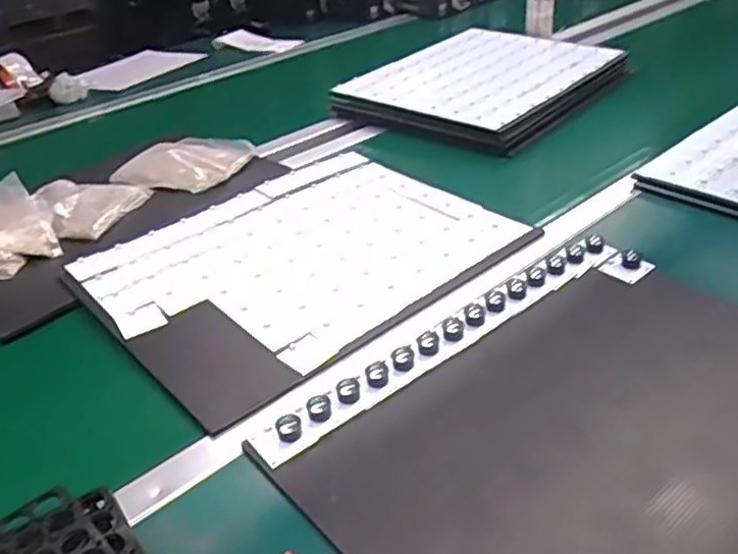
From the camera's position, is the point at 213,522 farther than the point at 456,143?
No

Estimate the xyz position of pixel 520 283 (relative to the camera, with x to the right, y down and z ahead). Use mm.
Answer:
(166, 7, 760)

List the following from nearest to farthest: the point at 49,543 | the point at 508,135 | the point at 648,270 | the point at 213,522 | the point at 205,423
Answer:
the point at 49,543, the point at 213,522, the point at 205,423, the point at 648,270, the point at 508,135

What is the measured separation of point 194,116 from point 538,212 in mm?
826

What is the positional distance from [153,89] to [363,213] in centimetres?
81.4

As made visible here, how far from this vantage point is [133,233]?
2.959 ft

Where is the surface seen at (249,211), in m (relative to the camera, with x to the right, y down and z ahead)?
(-0.163, -0.089, 0.944)

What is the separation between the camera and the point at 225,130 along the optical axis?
5.241ft

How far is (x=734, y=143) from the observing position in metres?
1.013

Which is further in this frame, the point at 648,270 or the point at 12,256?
the point at 12,256

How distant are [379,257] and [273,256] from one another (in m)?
0.131

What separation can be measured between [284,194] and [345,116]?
287mm

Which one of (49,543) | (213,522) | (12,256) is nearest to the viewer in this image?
(49,543)

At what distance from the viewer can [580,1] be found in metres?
1.939

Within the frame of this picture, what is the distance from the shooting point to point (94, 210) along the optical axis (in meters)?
0.953

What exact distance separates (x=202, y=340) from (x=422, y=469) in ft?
0.885

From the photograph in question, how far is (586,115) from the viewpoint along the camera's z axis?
4.192ft

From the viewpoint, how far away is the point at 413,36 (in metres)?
1.850

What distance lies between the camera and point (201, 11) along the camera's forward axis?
8.288 feet

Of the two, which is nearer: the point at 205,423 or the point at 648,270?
the point at 205,423

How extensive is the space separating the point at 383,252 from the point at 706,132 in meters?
0.532

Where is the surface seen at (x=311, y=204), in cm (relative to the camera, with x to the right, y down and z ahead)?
(-7.9, -10.0, 95.1)

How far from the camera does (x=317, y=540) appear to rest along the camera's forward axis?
0.519 metres
